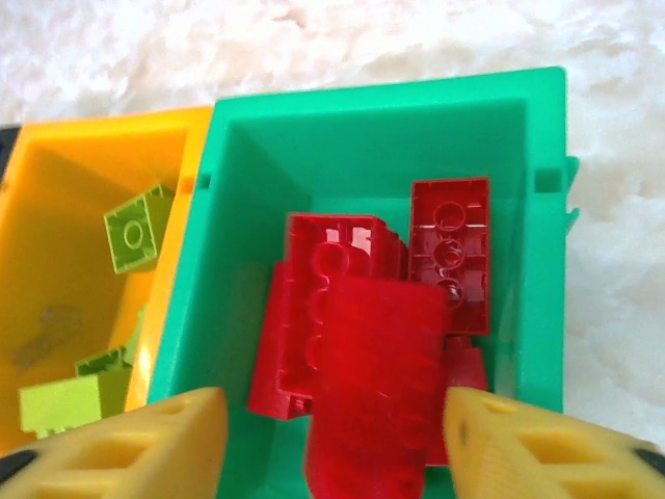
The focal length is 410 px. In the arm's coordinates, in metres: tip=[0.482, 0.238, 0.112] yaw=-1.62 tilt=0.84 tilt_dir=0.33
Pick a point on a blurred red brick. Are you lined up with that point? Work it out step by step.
Blurred red brick: at (374, 385)
Where the gripper would land if lowered straight down: (363, 404)
Gap right in the image ≈ 0.003 m
Gap up in the image ≈ 0.005 m
Image right, in the arm's axes = (cos(yaw), sin(yaw)) = (cos(-1.62), sin(-1.62)) = (-0.049, -0.999)
Image up, in the arm's axes = (-sin(yaw), cos(yaw)) = (0.999, -0.049)
Move = gap right * image right + gap up * image up = 0.003 * (-0.049, -0.999) + 0.005 * (0.999, -0.049) = (0.005, -0.003) m
New position = tip + move = (0.482, 0.238) + (0.005, -0.003) = (0.487, 0.235) m
Length of the move = sqrt(0.005^2 + (-0.003)^2) = 0.006 m
Lined up (within 0.02 m)? 0.006 < 0.02, so yes
